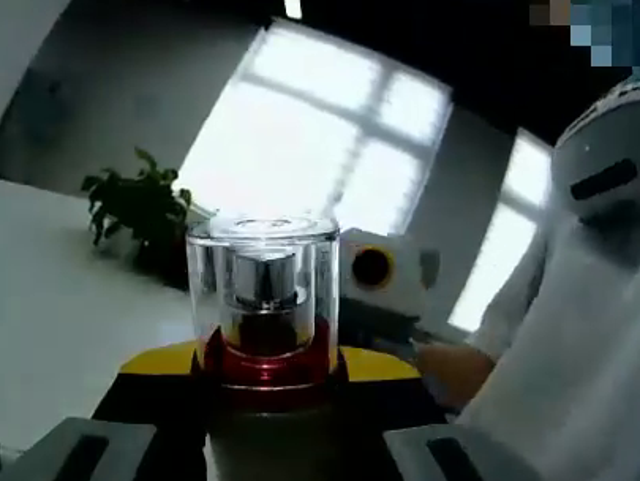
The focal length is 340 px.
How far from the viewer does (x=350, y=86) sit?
8.418 ft

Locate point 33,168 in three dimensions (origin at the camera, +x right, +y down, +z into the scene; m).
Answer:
(-2.697, -0.602, 2.272)

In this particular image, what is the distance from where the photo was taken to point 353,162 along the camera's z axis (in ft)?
8.380

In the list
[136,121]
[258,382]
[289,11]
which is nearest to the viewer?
[258,382]

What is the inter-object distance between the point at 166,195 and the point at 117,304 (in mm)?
434

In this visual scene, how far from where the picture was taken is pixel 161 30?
7.930ft

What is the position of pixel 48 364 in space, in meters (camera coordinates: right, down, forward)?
(-0.376, 0.199, 0.341)

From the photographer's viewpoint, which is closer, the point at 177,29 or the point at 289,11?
the point at 289,11

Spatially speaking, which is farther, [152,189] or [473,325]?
[473,325]

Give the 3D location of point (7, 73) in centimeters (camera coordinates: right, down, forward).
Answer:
(-247.5, -126.7, 153.1)

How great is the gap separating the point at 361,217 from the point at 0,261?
231.7cm

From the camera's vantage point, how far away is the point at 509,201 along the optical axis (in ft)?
8.371

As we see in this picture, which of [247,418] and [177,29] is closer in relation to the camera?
[247,418]

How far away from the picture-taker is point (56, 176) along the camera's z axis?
2.303 m

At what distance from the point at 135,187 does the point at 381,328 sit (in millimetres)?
926

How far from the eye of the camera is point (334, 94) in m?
2.560

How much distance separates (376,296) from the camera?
20.9 centimetres

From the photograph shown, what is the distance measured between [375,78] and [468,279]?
1818 millimetres

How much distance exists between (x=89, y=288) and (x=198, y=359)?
0.731m

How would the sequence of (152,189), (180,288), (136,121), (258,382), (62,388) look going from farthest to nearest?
1. (136,121)
2. (180,288)
3. (152,189)
4. (62,388)
5. (258,382)

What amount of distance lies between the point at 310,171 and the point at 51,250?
2.059m

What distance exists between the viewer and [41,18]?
5.088ft

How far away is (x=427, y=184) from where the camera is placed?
2.519 metres
